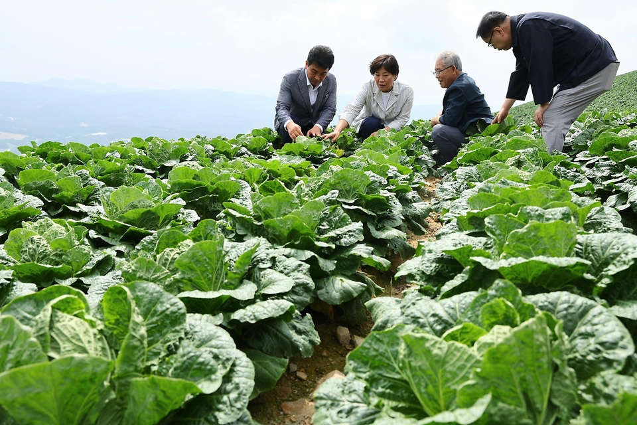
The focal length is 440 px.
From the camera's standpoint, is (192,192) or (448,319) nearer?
(448,319)

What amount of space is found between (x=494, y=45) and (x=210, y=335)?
5264mm

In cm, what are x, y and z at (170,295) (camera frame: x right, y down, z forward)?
(-55, 31, 165)

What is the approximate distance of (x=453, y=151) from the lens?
279 inches

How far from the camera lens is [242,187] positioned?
150 inches

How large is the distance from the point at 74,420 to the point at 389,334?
1.01 m

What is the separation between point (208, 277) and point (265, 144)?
5.82m

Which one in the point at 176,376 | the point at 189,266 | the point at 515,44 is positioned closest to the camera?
the point at 176,376

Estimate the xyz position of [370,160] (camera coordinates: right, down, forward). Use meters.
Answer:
(0.58, -0.58, 4.91)

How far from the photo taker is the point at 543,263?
1675 mm

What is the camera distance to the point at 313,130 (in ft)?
24.7

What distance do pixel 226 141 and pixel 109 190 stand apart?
461 cm

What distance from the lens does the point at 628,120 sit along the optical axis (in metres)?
7.64

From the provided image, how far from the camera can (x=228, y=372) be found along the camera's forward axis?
5.27ft

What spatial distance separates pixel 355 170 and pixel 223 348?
7.18 ft

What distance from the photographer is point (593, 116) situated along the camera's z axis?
8.20 meters

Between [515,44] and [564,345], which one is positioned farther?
[515,44]

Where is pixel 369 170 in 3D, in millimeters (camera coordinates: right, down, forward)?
(466, -381, 4035)

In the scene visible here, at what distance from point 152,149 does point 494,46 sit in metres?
4.54

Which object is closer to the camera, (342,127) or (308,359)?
(308,359)

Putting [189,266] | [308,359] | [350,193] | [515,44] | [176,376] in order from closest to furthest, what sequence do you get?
1. [176,376]
2. [189,266]
3. [308,359]
4. [350,193]
5. [515,44]

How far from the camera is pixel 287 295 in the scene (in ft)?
7.49

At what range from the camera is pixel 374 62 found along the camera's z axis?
24.1ft
